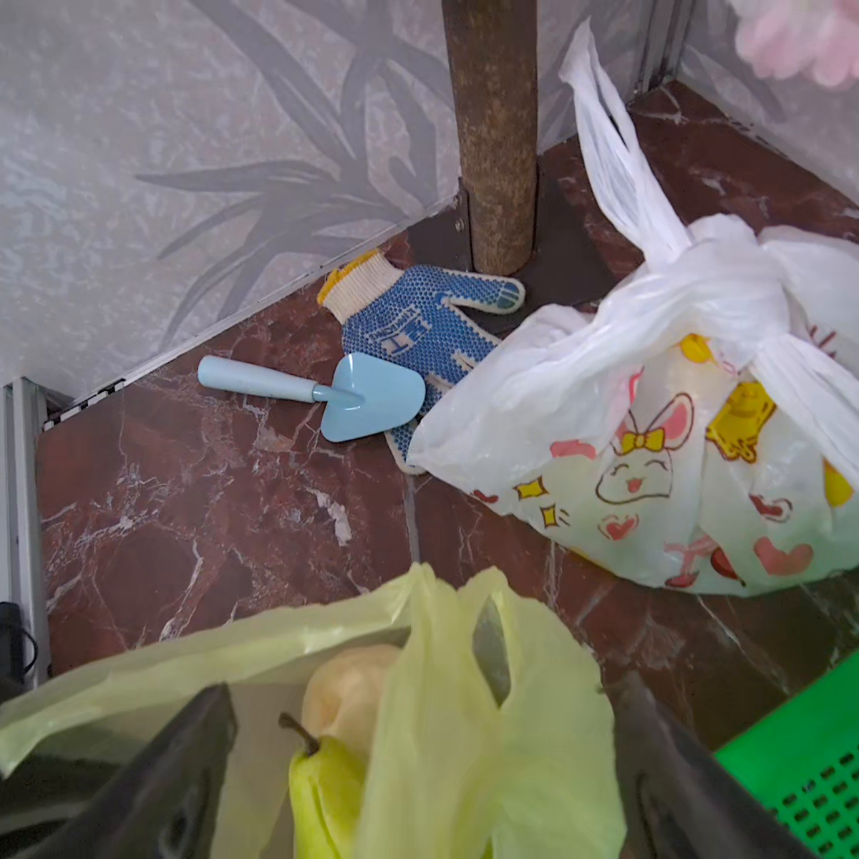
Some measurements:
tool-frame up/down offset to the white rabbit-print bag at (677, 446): down: 2.8 centimeters
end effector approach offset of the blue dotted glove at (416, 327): 34.0 centimeters
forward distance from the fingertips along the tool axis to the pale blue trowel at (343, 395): 30.0 centimeters
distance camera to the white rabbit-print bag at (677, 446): 24.7 centimeters
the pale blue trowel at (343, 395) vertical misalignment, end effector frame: down: 6.2 centimeters
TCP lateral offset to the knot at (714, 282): right: 11.6 centimeters
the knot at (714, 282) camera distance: 19.1 centimeters
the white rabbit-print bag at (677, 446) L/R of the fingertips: right
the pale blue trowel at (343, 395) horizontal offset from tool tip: left: 6.4 centimeters
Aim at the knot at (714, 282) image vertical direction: up
